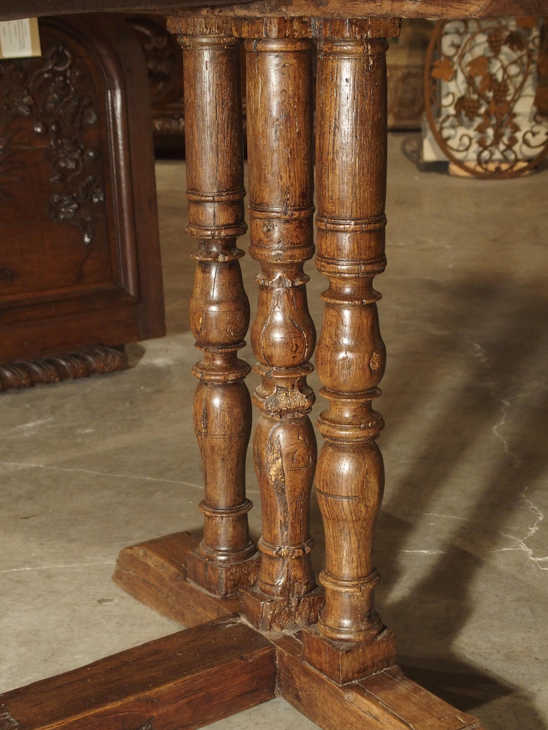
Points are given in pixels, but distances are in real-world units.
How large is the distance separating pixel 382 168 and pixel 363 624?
72 cm

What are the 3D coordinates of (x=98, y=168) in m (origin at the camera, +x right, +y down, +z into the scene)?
(-0.60, -0.67, 3.54)

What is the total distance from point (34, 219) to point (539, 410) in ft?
5.78

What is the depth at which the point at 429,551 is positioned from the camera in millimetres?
2367

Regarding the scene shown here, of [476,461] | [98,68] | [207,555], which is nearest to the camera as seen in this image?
[207,555]

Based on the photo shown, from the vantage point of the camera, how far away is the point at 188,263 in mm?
5062

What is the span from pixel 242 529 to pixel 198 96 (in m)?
0.80

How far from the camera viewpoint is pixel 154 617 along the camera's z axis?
210 cm

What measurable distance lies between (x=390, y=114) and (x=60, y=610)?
8.21 meters

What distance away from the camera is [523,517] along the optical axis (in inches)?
99.6

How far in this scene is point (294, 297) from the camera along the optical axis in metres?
1.69

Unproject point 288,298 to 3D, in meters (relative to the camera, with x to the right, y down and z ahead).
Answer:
(0.02, -0.11, 1.68)

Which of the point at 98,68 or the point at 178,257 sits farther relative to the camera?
the point at 178,257

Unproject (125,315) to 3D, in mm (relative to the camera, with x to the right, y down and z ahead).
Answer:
(-529, -177, 3686)

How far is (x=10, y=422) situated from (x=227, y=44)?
1.81 metres

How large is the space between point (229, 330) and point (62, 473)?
1.14 meters

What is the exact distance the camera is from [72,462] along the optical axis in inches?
114

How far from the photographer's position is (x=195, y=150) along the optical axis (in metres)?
1.77

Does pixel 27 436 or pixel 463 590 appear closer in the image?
pixel 463 590

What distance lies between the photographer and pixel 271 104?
1.58m

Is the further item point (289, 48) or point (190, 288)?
point (190, 288)

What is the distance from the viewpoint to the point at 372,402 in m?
2.79

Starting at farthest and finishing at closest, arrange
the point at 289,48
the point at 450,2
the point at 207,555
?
the point at 207,555 → the point at 289,48 → the point at 450,2
